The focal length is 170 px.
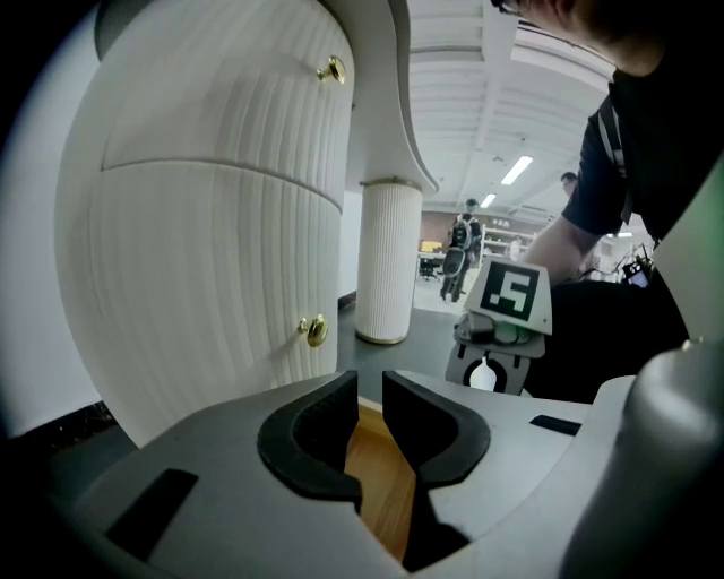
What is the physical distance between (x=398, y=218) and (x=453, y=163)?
365.8 centimetres

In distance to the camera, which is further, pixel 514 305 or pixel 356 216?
pixel 356 216

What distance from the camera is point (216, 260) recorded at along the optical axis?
0.263 feet

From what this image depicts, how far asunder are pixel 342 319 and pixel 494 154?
385.8 cm

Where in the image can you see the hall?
(464, 244)

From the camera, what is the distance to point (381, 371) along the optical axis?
1.963ft

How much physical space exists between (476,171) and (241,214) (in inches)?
180.94

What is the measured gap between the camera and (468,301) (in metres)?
0.168

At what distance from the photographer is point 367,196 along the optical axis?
28.44 inches

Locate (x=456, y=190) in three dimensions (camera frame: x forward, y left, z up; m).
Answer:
(4.139, -2.627, 2.810)

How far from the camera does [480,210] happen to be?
463.5cm

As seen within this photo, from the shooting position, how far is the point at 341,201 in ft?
0.654

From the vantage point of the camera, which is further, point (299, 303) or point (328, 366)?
point (328, 366)

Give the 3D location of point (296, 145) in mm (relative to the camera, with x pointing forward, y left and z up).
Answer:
(104, 52, 111)

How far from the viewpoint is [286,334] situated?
132 mm

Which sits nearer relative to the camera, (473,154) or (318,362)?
(318,362)

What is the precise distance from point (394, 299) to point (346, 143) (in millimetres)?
638

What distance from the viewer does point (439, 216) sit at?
17.561 ft
